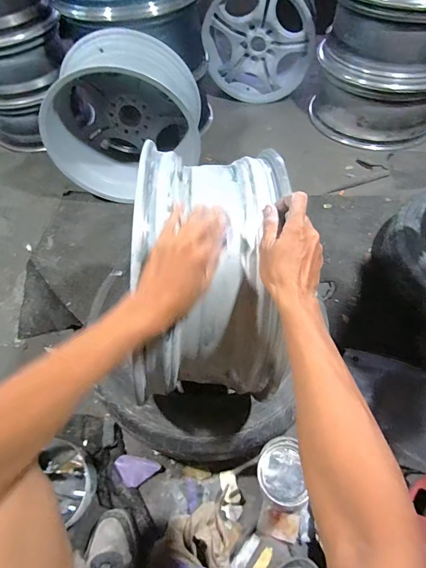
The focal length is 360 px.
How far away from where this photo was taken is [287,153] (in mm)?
1307

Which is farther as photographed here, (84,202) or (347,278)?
(84,202)

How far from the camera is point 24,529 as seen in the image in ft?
1.38

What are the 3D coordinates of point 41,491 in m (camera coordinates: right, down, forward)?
(-0.208, 0.251, 0.455)

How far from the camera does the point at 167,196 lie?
1.574 ft

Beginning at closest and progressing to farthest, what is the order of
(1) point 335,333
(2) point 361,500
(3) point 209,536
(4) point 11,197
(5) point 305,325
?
(2) point 361,500 → (5) point 305,325 → (3) point 209,536 → (1) point 335,333 → (4) point 11,197

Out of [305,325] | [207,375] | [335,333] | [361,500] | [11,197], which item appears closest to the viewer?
[361,500]

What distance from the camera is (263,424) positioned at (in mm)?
671

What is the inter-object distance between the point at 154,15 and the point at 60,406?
3.991 ft

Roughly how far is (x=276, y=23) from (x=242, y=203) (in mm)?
1195

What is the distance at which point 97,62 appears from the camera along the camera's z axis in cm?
101.2

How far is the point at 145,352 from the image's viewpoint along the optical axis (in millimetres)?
498

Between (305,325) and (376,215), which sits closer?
(305,325)

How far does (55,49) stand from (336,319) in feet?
4.39

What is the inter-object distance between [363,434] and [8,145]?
1.75 meters

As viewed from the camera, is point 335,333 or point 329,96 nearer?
point 335,333

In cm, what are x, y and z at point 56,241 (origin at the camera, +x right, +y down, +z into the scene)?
(-50.1, -14.0, 116.3)

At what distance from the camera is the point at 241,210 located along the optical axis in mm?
500

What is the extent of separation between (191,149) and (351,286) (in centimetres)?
63.4

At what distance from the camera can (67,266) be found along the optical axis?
3.582 ft

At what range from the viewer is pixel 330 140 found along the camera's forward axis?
1.37 m

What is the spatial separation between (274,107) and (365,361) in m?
1.18

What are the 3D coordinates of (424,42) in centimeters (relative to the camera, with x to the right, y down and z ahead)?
(63.6, -72.8, 101.3)
